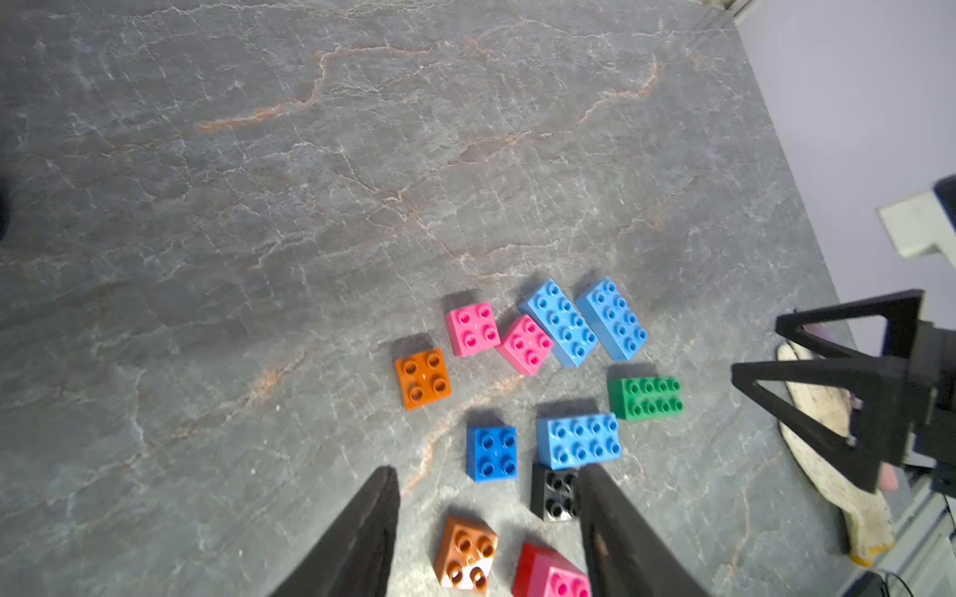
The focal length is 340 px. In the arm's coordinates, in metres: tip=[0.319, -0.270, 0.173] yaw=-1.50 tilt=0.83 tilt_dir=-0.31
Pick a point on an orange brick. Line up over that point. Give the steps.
Orange brick: at (423, 374)
Spot straight below the gripper: (399, 435)
Error right in the picture ≈ 0.011 m
Error up in the picture ≈ 0.037 m
Picture right, in the arm's axes = (cos(yaw), sin(yaw)) = (cos(-1.50), sin(-1.50)) = (0.071, -0.997)
Picture up, in the arm's axes = (-sin(yaw), cos(yaw)) = (0.997, 0.071)
Move = error right × picture right + error up × picture up = 0.011 × (0.071, -0.997) + 0.037 × (0.997, 0.071) = (0.038, -0.008) m
New position = tip + move = (0.319, -0.270) + (0.038, -0.008) = (0.357, -0.278) m
Distance to move = √(0.038² + (-0.008)²) = 0.039 m
Lined up before moving (within 0.02 m)? 0.039 ≥ 0.02, so no
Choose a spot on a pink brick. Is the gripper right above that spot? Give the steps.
Pink brick: at (473, 328)
Spot straight below the gripper: (399, 435)
Error right in the picture ≈ 0.046 m
Error up in the picture ≈ 0.068 m
Picture right, in the arm's axes = (cos(yaw), sin(yaw)) = (cos(-1.50), sin(-1.50)) = (0.071, -0.997)
Picture up, in the arm's axes = (-sin(yaw), cos(yaw)) = (0.997, 0.071)
Move = error right × picture right + error up × picture up = 0.046 × (0.071, -0.997) + 0.068 × (0.997, 0.071) = (0.071, -0.041) m
New position = tip + move = (0.319, -0.270) + (0.071, -0.041) = (0.390, -0.311) m
Distance to move = √(0.071² + (-0.041)²) = 0.082 m
Lined up (within 0.02 m)? 0.082 ≥ 0.02, so no
